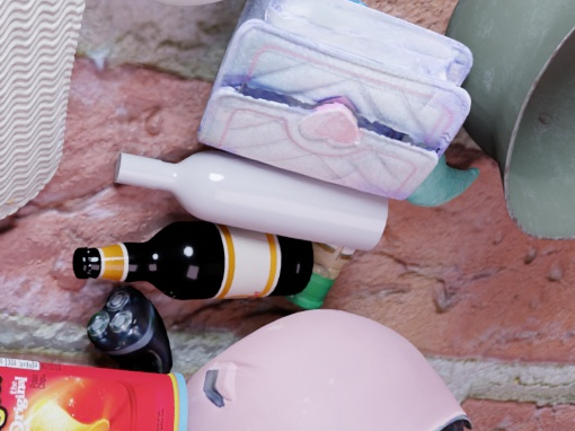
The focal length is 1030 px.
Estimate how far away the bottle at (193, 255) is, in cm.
77.3
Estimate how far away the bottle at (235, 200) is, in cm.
74.8
